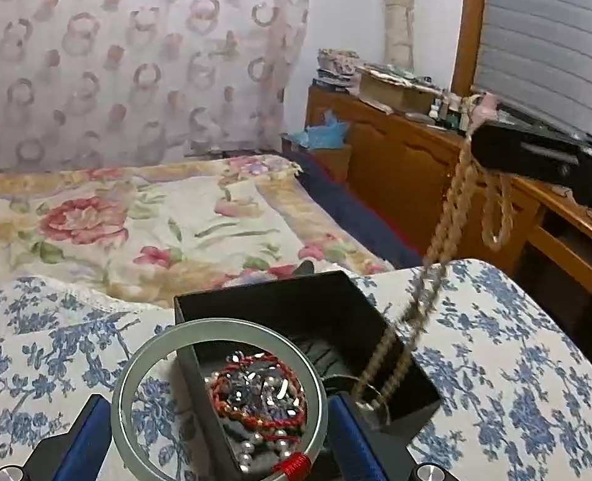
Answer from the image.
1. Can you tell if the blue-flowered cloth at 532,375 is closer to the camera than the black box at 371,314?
no
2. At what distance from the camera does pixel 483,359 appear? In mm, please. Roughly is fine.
around 316 mm
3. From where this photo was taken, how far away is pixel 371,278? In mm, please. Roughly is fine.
around 386 mm
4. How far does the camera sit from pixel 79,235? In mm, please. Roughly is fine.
around 861 mm
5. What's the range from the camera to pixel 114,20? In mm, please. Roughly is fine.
around 1511 mm
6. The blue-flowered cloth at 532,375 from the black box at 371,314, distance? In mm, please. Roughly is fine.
around 206 mm
